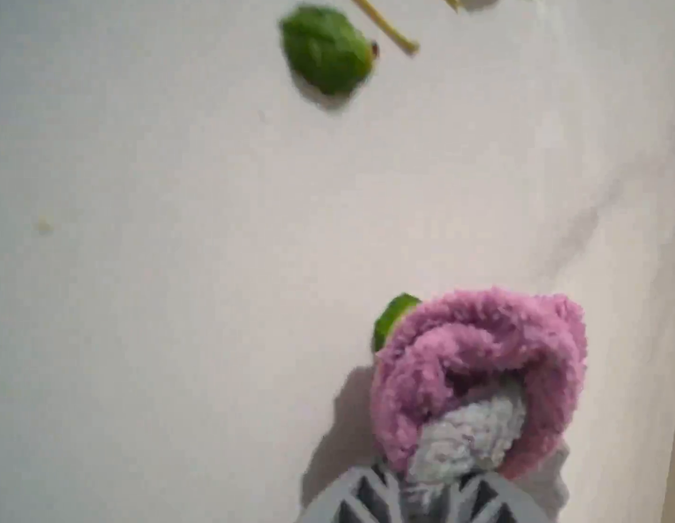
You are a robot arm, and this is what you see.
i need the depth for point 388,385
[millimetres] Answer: Estimated at 99 millimetres.
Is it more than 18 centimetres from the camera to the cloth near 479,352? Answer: no
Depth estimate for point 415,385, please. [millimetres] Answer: Maybe 97 millimetres.
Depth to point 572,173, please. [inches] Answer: It's 8.8 inches away.
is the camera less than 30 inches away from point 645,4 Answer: yes
